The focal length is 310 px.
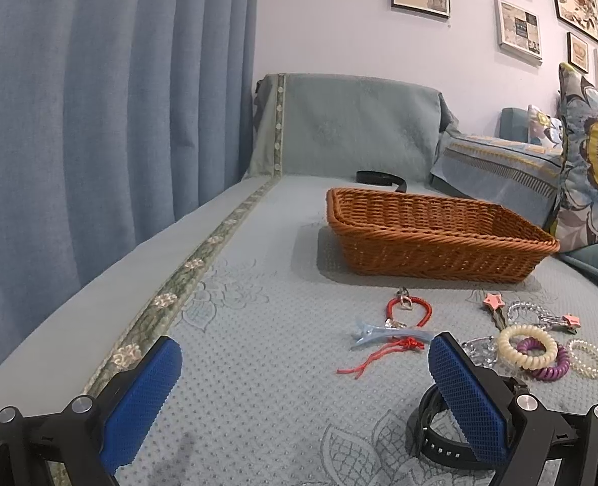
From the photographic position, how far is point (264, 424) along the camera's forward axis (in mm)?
157

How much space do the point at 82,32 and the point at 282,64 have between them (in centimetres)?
111.0

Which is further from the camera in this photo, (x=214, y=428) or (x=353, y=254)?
(x=353, y=254)

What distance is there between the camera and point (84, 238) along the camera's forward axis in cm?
42.4

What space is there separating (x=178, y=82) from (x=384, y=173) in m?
0.82

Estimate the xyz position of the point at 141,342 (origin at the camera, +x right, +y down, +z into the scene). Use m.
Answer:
(-0.128, 0.080, 0.221)

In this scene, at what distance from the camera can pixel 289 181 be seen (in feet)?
3.43

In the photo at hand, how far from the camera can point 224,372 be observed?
197 millimetres

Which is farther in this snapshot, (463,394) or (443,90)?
(443,90)

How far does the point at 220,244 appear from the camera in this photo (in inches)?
16.75

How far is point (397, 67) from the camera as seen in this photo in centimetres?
124.9

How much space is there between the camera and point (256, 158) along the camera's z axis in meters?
1.22

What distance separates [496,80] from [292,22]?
1070 millimetres

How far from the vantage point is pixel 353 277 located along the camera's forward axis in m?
0.33

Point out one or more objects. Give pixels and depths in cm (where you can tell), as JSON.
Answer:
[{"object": "black watch", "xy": [443, 432]}, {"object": "red cord bracelet", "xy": [407, 309]}, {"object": "brown wicker basket", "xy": [436, 241], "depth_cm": 27.7}, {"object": "cream coil hair tie", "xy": [525, 346]}, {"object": "blue hair clip", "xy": [377, 334], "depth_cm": 22.9}]

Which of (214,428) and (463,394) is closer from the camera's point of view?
(463,394)

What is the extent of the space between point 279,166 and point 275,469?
3.845 feet

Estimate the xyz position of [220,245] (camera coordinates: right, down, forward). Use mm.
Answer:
(-108, 3, 421)
